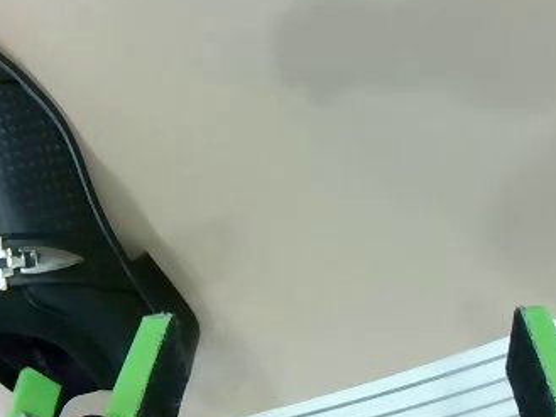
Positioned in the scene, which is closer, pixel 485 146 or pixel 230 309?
pixel 485 146

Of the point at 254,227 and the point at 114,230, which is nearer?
the point at 254,227

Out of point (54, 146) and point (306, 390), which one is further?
point (306, 390)

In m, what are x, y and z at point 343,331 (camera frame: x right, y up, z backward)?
(0.037, -0.070, -0.343)

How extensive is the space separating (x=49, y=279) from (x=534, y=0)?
0.243 metres

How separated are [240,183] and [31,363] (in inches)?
5.74

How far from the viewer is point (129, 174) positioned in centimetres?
31.2

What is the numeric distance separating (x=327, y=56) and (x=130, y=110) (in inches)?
3.95

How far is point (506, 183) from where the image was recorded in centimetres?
27.0

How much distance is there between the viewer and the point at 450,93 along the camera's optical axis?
0.252 metres

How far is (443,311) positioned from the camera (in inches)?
12.64

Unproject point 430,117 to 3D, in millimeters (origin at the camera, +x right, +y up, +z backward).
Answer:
(66, 40, -260)

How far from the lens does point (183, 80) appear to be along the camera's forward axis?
275mm

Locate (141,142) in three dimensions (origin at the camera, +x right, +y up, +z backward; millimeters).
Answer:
(-68, 32, -299)

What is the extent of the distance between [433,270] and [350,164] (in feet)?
0.244

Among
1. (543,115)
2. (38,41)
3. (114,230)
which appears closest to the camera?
(543,115)

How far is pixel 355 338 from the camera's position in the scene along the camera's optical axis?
1.131 feet

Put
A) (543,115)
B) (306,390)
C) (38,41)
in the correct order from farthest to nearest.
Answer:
(306,390)
(38,41)
(543,115)

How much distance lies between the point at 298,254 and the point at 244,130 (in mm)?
74

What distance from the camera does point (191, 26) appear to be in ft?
0.850

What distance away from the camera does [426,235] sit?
0.295 metres

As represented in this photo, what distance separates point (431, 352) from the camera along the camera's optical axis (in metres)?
0.340

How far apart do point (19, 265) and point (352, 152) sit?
0.531 feet
